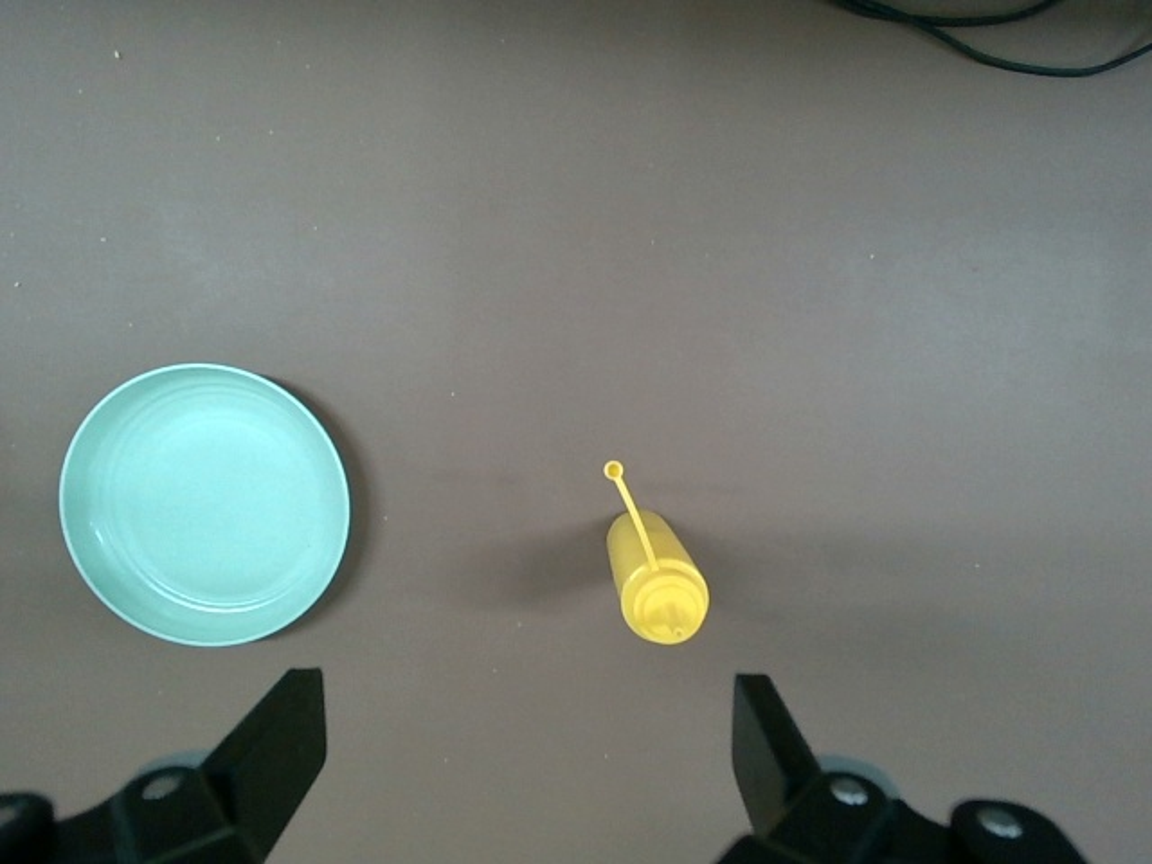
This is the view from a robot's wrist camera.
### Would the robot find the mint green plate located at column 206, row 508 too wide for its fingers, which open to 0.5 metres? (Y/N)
N

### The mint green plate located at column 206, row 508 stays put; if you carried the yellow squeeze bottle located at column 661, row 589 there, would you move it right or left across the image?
left

